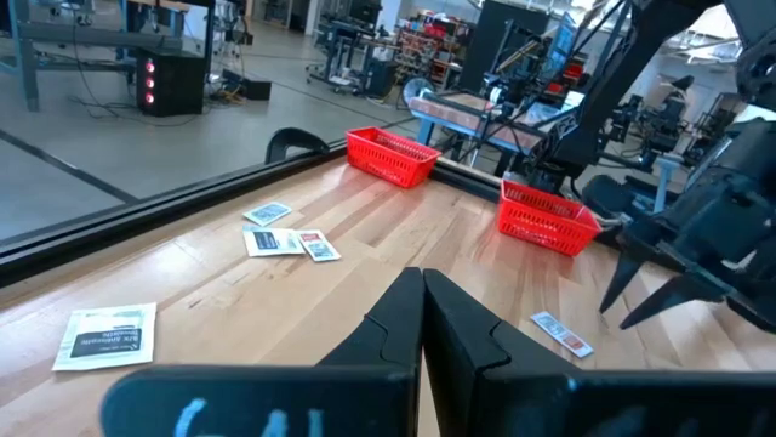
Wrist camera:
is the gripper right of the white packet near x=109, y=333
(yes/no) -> Yes
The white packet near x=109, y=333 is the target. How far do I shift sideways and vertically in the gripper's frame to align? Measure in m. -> Left: 0.200 metres / down: 0.104 metres
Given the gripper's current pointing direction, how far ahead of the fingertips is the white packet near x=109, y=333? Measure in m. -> 0.123 metres
